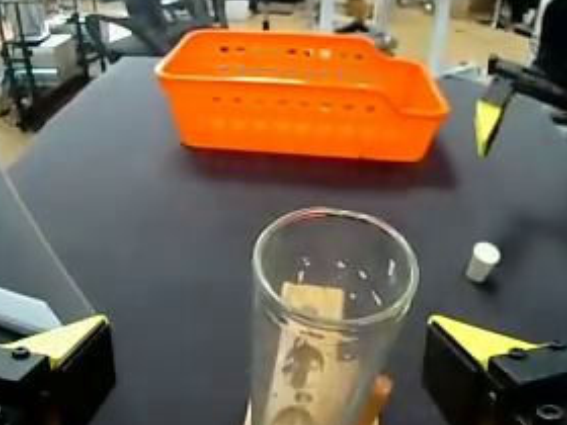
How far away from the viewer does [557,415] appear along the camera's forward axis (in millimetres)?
59

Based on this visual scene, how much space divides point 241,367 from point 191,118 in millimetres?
256

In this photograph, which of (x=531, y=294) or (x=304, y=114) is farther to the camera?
(x=304, y=114)

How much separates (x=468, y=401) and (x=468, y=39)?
3.880 meters

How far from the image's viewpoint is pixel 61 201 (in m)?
0.375

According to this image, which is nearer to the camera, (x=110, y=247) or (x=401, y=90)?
(x=110, y=247)

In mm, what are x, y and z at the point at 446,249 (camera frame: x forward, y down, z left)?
(348, 34, -138)

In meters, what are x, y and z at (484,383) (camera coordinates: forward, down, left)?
(0.078, 0.036, -0.042)

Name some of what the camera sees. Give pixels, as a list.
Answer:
- clear glass test tube (329, 338)

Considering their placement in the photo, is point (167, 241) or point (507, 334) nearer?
point (507, 334)

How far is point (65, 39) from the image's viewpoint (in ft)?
7.099

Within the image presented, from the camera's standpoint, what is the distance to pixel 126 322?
0.933 feet

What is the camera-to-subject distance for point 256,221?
0.368 m

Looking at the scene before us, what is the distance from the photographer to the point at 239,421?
23.5 cm

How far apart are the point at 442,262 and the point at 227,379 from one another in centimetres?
19.4

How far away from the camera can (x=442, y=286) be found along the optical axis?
319 mm

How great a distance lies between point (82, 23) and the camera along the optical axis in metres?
2.137

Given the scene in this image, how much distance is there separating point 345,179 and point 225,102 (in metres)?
0.138
